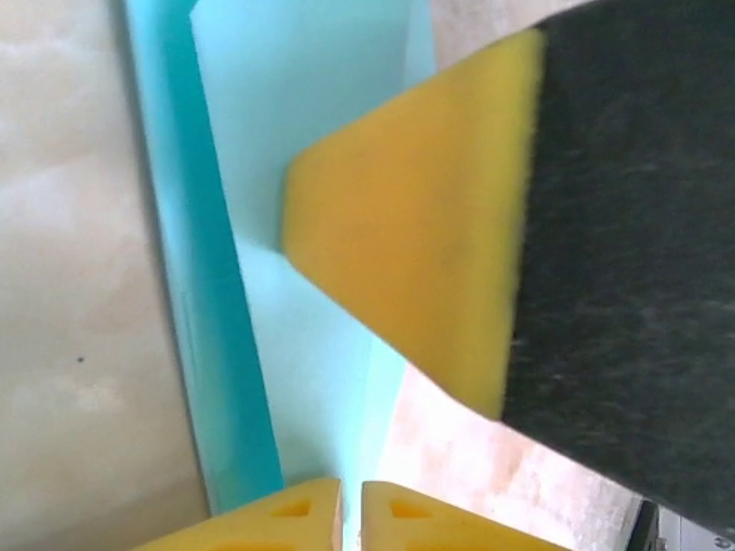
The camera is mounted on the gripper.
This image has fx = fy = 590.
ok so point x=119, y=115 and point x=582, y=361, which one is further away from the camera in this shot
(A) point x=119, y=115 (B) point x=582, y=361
(A) point x=119, y=115
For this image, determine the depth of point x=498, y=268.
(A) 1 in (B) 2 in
(B) 2 in
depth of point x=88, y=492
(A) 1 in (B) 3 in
(B) 3 in
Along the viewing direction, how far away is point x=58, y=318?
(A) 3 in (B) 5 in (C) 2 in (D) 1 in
(A) 3 in
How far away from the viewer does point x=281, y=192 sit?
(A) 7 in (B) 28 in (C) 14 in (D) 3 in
(D) 3 in
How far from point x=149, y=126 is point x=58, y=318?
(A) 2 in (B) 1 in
(B) 1 in
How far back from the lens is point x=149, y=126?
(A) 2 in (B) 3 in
(B) 3 in
